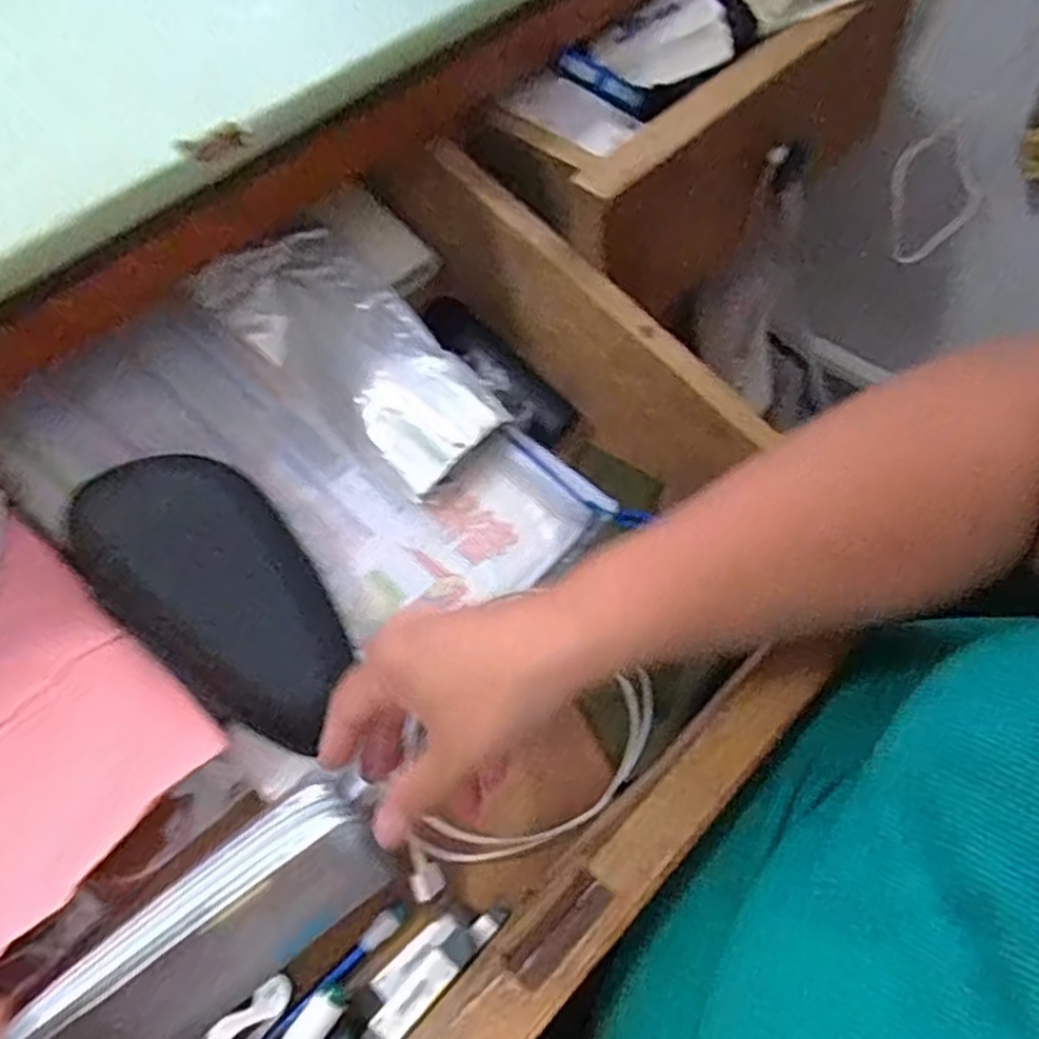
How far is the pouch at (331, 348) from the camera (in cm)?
45.6
